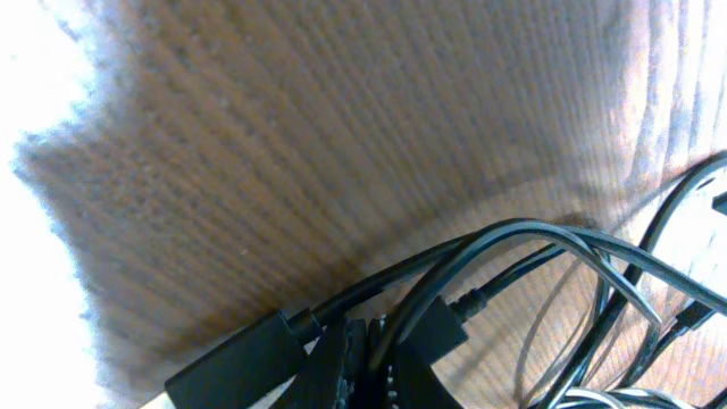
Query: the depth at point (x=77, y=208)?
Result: About 0.062 meters
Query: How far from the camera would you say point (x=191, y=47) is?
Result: About 0.058 meters
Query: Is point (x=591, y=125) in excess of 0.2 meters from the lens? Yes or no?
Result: No
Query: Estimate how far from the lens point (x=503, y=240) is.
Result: About 0.112 meters
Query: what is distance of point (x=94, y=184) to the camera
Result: About 0.061 meters
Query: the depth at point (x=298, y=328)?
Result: About 0.084 meters
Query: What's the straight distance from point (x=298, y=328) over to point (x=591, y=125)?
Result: About 0.100 meters
